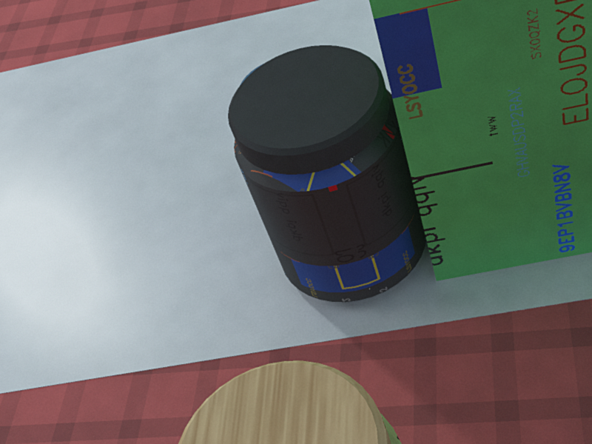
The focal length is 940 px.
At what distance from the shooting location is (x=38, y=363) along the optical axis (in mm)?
469

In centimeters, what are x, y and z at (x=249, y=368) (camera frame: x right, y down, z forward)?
(-2.2, 6.8, 43.5)

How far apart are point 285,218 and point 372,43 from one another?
0.674ft

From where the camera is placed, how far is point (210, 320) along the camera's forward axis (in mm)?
459

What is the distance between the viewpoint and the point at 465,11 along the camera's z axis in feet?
1.079

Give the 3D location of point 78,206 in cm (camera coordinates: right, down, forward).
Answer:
(-12.4, -0.9, 54.0)

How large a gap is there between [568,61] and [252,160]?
5.11 inches

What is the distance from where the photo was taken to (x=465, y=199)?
1.308 feet

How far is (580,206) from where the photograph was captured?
1.327ft

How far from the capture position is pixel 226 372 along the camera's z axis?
0.436 meters

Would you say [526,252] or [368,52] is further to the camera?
[368,52]

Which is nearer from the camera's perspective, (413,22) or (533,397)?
(413,22)

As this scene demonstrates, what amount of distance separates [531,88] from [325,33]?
0.253 metres

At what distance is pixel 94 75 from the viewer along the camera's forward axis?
623 millimetres

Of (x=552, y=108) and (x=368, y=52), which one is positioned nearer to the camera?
(x=552, y=108)

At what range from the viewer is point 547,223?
41.2cm

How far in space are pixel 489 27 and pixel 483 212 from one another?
97mm

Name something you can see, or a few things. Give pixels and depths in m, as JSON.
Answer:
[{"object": "jar", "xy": [328, 172], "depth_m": 0.381}]
